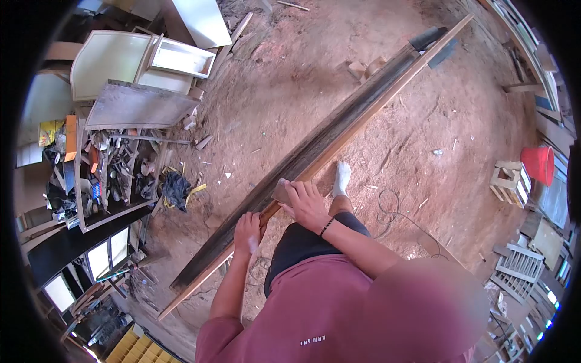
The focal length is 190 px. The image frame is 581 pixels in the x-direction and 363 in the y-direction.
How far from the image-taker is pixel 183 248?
5.236ft

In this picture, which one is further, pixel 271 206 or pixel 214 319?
pixel 271 206

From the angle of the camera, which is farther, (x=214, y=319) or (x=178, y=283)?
(x=178, y=283)

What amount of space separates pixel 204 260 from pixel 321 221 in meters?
0.570

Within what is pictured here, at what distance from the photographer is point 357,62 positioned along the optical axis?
112.3 cm

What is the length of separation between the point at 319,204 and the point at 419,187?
118.6 cm

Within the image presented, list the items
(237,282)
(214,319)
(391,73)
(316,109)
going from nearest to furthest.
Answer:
1. (214,319)
2. (237,282)
3. (391,73)
4. (316,109)

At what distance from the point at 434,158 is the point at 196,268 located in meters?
1.772

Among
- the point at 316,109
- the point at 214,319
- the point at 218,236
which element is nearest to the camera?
the point at 214,319

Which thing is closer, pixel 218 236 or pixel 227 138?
pixel 218 236

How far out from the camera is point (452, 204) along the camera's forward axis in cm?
126.0

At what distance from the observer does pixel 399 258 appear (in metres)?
0.401

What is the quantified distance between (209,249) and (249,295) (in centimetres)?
119.3

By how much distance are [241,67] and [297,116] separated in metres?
0.635

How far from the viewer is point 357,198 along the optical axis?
135.1 centimetres

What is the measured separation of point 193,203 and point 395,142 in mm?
1758

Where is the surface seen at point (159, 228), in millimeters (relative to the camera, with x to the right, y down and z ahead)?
(-1523, 460, 1593)

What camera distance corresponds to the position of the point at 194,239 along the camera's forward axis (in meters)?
1.539

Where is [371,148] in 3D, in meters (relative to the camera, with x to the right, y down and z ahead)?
(0.544, -0.288, 1.289)

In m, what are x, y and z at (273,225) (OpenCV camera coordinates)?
(-0.191, 0.302, 1.442)

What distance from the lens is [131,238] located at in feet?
4.367

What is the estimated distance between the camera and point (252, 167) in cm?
139.4

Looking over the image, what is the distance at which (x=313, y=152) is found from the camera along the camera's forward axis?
60.7 cm
